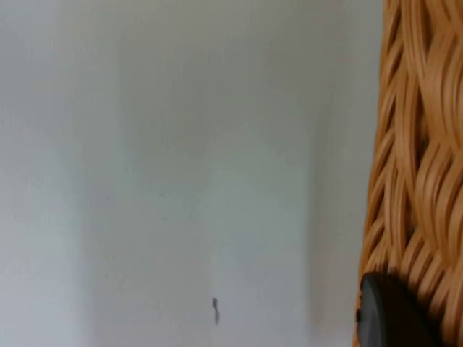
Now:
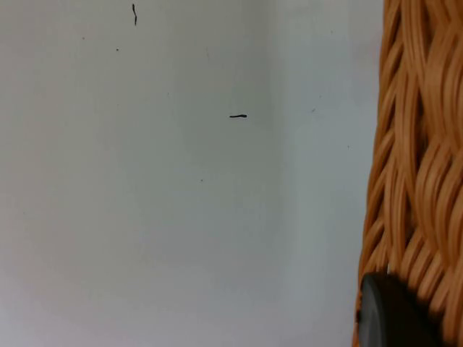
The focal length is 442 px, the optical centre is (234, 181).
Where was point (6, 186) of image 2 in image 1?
out of view
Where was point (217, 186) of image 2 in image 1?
out of view
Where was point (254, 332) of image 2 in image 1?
out of view
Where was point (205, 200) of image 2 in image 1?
out of view
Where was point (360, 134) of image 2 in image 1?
out of view
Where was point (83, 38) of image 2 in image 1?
out of view
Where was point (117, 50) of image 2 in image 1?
out of view
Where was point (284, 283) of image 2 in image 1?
out of view
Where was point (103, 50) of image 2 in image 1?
out of view
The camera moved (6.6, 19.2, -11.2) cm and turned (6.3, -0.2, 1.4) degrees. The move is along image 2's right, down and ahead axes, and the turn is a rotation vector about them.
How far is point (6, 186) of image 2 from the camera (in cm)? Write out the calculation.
Match in image 1: out of view, so can't triangulate
Estimated depth ≈ 28.2 cm
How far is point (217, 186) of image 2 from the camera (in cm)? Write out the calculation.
Match in image 1: out of view, so can't triangulate
Estimated depth ≈ 34.2 cm
